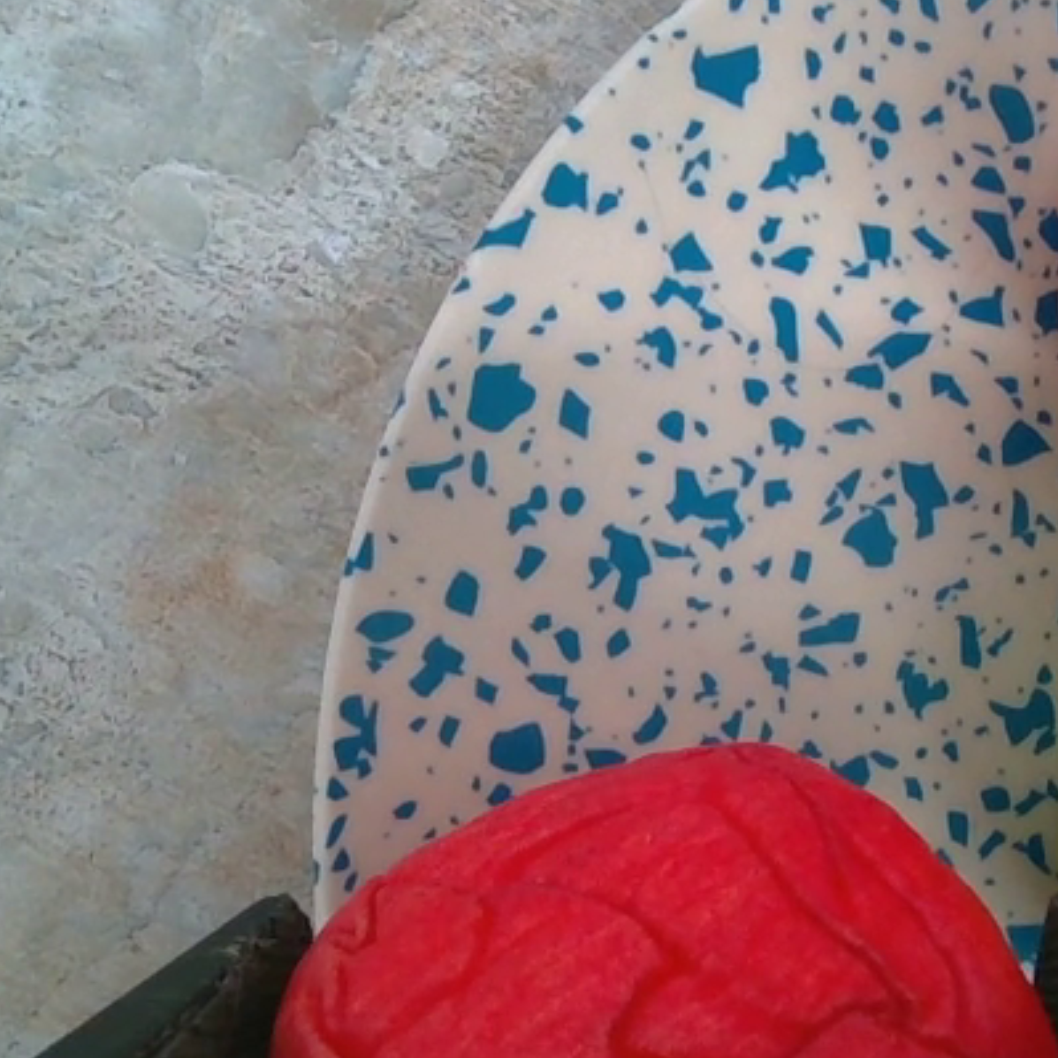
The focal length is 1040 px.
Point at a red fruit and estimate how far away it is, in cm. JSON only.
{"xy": [669, 1000], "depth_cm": 7.2}
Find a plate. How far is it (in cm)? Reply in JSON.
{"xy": [717, 457], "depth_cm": 12.3}
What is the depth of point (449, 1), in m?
0.126
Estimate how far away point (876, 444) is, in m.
0.126
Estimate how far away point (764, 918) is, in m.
0.077
